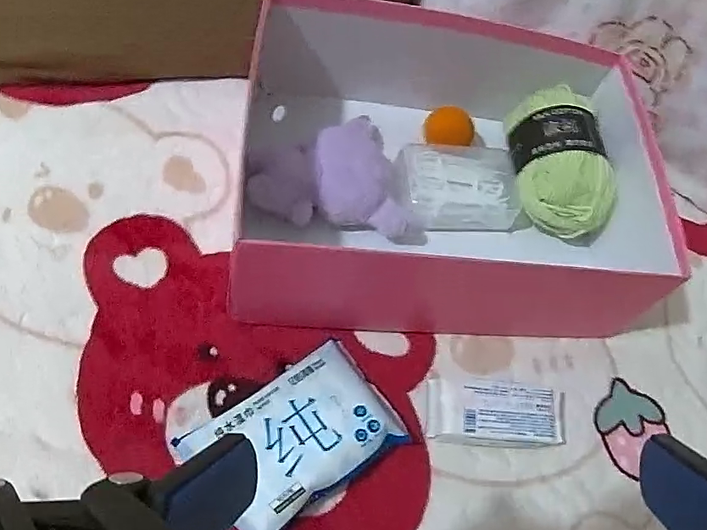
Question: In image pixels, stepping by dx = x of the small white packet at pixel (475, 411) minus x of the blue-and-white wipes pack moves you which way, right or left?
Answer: Right

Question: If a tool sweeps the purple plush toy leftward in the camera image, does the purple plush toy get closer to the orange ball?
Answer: No

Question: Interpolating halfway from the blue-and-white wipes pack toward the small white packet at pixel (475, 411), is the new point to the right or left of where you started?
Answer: Right

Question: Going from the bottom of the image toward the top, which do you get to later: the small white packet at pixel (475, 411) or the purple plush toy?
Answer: The purple plush toy

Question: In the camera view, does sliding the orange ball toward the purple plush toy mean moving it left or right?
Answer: Left

